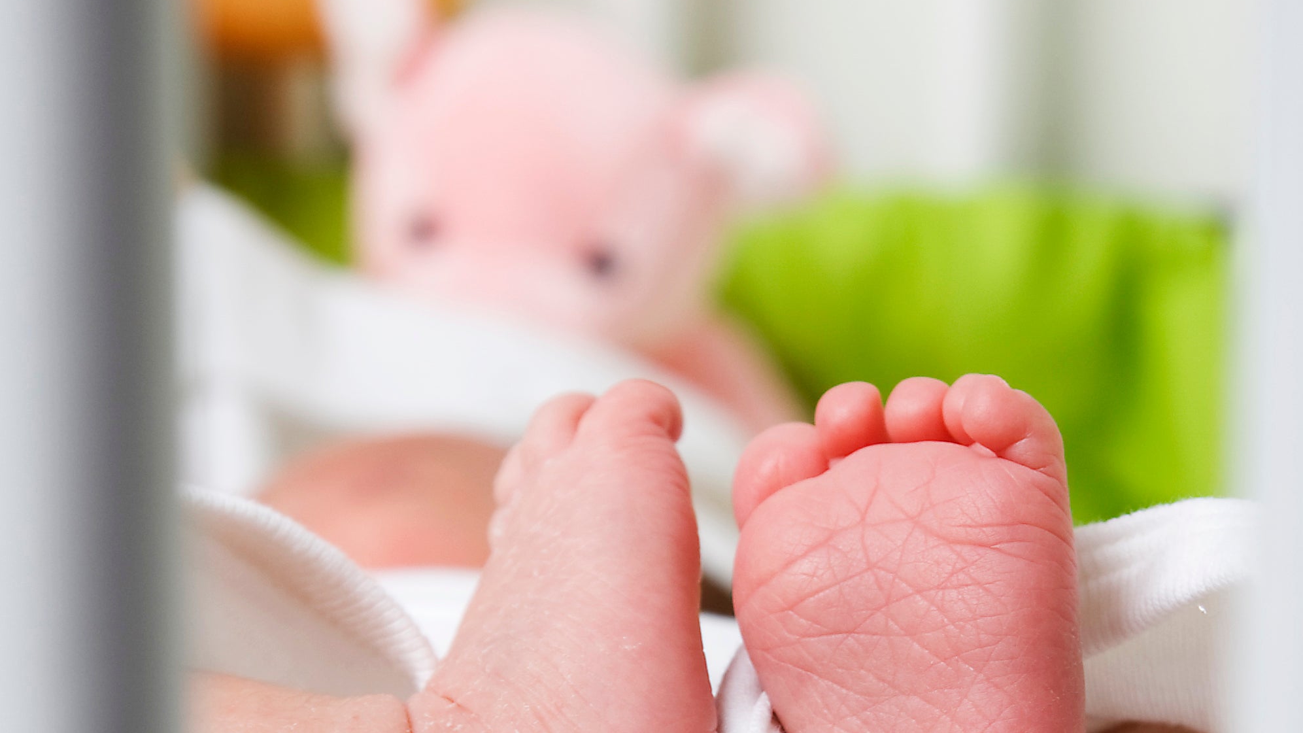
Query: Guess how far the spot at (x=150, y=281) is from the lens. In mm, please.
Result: 313 mm.
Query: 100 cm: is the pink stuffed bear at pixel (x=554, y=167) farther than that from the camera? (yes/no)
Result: No.
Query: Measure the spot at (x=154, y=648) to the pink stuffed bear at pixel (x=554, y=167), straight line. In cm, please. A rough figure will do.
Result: 34 cm.
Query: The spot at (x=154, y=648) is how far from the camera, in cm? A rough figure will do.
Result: 31 cm.
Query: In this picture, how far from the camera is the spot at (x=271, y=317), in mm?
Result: 620 mm.
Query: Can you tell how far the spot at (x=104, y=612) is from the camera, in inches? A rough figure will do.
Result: 12 in.
